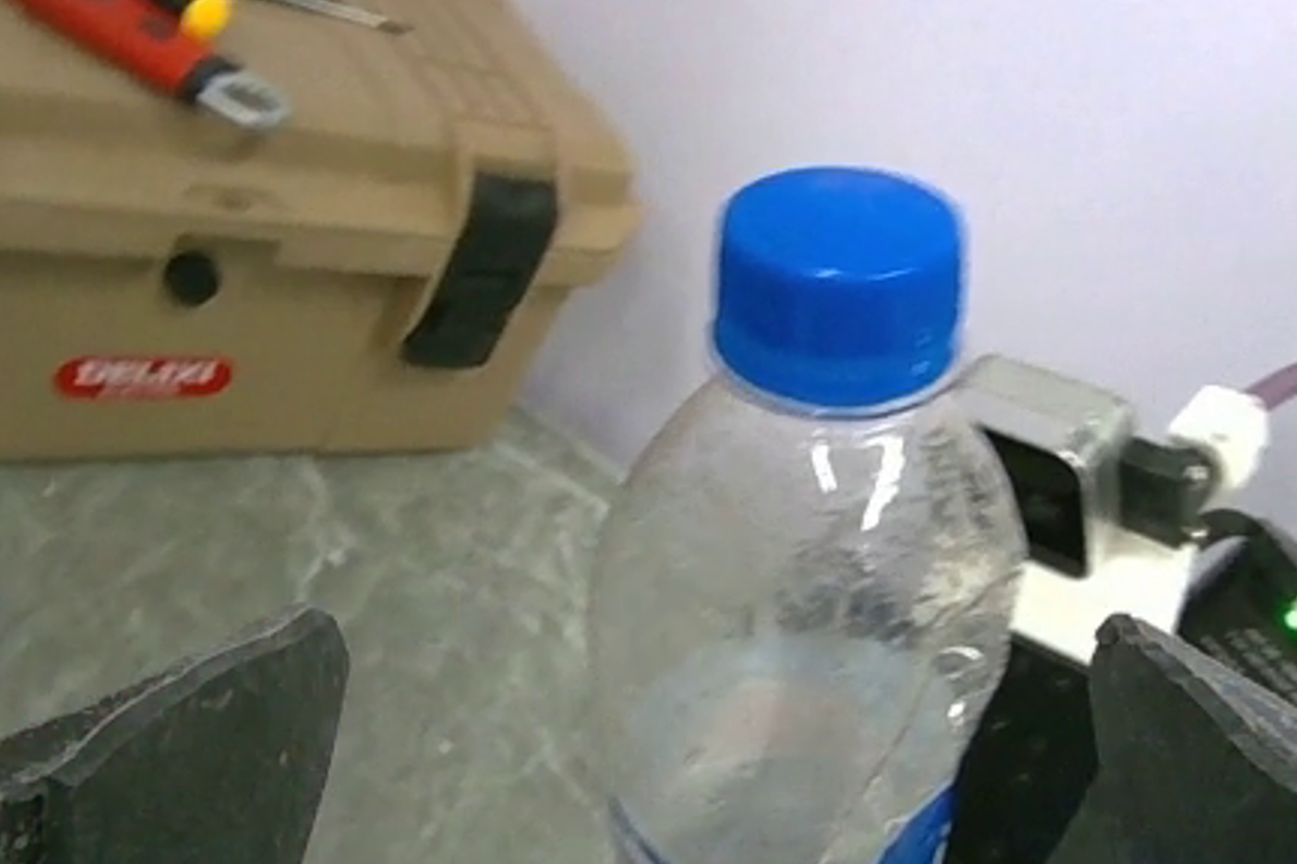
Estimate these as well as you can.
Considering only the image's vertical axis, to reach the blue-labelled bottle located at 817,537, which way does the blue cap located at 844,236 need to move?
Down
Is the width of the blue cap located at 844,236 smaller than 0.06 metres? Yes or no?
Yes
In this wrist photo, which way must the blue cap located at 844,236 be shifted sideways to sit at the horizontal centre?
Left
